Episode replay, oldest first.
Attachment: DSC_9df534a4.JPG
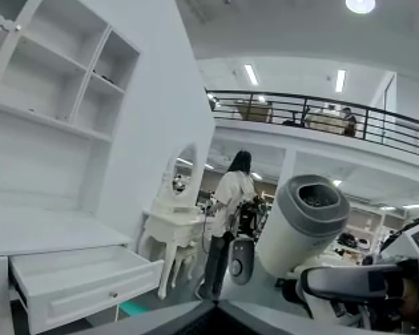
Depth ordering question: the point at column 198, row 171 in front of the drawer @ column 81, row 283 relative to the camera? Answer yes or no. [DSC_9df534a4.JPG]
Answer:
no
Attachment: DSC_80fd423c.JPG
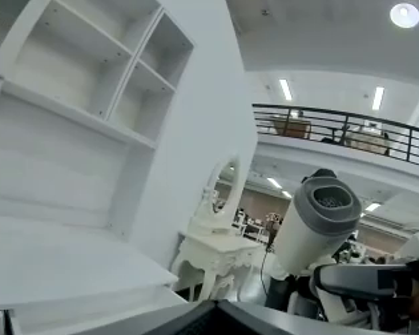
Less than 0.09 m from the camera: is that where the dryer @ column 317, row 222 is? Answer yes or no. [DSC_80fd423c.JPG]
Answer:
no
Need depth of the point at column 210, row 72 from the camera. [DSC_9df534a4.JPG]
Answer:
~6.46 m
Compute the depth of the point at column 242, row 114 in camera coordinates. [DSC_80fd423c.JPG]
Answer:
~2.18 m
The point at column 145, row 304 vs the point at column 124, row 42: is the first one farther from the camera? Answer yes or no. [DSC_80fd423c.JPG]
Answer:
no
